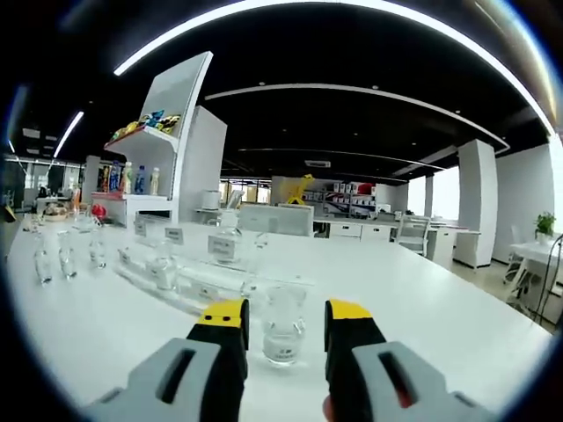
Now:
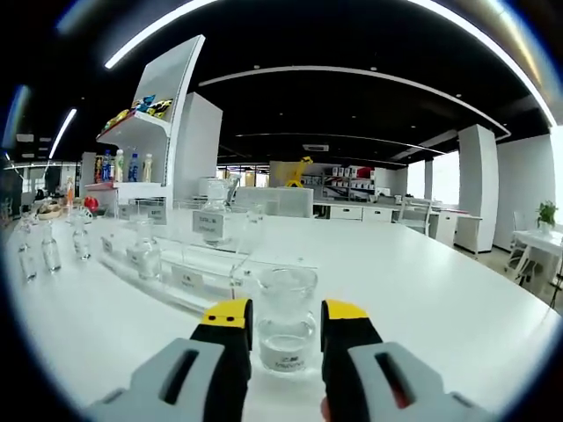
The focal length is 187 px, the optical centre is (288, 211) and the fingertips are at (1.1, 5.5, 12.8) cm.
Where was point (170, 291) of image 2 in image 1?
[186, 301]
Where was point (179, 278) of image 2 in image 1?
[196, 290]
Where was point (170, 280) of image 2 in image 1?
[187, 291]
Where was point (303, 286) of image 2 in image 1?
[302, 300]
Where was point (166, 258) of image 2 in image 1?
[183, 274]
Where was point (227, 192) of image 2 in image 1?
[237, 219]
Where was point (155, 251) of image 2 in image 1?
[172, 266]
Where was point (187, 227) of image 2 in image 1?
[203, 248]
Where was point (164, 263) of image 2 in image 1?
[180, 277]
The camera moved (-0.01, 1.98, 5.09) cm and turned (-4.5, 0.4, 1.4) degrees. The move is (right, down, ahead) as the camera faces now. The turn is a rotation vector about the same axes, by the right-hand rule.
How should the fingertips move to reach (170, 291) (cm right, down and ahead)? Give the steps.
In image 1: (186, 301)
Lens distortion: too large to triangulate
Estimated depth ~ 19.2 cm
Right of the camera ~ -15.5 cm
Down from the camera ~ 10.5 cm
Offset = (right, down, depth) - fingertips = (-15.5, 10.5, 19.2) - (1.1, 5.5, 12.8) = (-16.6, 5.0, 6.4) cm
Is that point where the fingertips would close? no
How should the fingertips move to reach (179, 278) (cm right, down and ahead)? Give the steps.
In image 1: (196, 290)
Lens distortion: too large to triangulate
Estimated depth ~ 18.9 cm
Right of the camera ~ -13.4 cm
Down from the camera ~ 8.2 cm
Offset = (right, down, depth) - fingertips = (-13.4, 8.2, 18.9) - (1.1, 5.5, 12.8) = (-14.5, 2.7, 6.1) cm
Is that point where the fingertips would close? no
